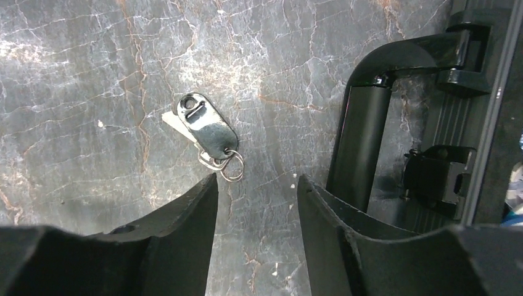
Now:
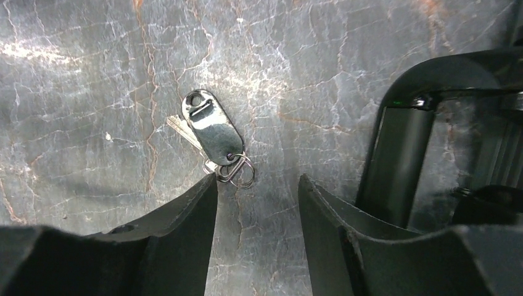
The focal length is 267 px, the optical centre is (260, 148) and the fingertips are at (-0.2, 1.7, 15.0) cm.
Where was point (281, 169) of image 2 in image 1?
[264, 145]
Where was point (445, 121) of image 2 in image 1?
[401, 97]
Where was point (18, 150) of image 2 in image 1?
[9, 141]
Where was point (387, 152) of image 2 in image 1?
[353, 126]
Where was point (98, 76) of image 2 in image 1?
[87, 66]
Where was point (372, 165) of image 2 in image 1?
[342, 139]
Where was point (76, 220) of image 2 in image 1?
[73, 204]
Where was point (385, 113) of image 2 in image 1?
[351, 92]
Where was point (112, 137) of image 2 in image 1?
[104, 124]
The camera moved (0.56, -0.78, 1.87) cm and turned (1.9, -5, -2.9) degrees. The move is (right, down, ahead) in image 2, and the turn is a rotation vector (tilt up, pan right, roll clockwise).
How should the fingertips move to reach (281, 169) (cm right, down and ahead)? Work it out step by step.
Match in image 1: (264, 145)
Lens distortion: small
With the camera's turn undone = (264, 145) rotated by (-1.9, 5, 2.9) degrees = (287, 155)
Disparity in y = 155 − 169 = -14 px
Pixels from centre = 155 − 148 = 7 px
Depth = (focal length × move down − pixels from centre × move ahead) / disparity = (267 × (-0.78) − 7 × 1.87) / (-14) = (-208.26 − 13.09) / (-14) = -221.35 / (-14) = 15.8 cm
Right of the camera = (x − centre x) × depth / focal length = (281 − 260) × 15.8 / 267 = 1.2 cm
Down from the camera = (y − centre y) × depth / focal length = (169 − 148) × 15.8 / 267 = 1.2 cm
From the fingertips = (right, down, depth) − fingertips = (1.2, 1.2, 15.8) − (-0.2, 1.7, 15.0) = (1.4, -0.5, 0.8) cm
Between the fingers? maybe
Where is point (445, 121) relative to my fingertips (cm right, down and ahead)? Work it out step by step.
Match in image 1: (401, 97)
Lens distortion: small, but the point shifts too little to triangulate reliably
Depth ≈ 14.6 cm
Right of the camera = (x − centre x) × depth / focal length = (445 − 260) × 14.6 / 267 = 10.1 cm
Down from the camera = (y − centre y) × depth / focal length = (121 − 148) × 14.6 / 267 = -1.5 cm
From the fingertips = (right, down, depth) − fingertips = (10.1, -1.5, 14.6) − (-0.2, 1.7, 15.0) = (10.3, -3.2, -0.4) cm
Between the fingers? no
